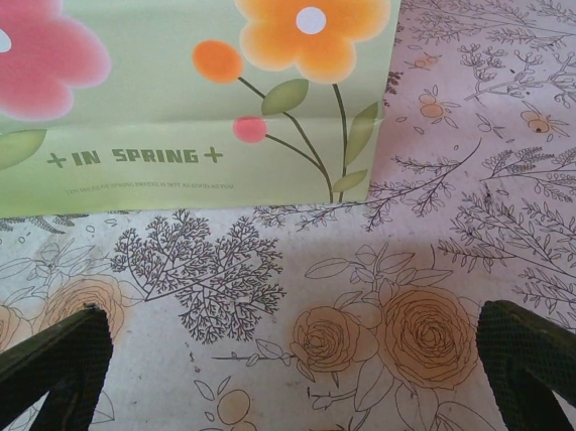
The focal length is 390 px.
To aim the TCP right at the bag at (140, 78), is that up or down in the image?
up
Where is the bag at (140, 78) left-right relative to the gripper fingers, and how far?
left: 2.1 in
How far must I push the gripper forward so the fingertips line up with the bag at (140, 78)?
2.7 in
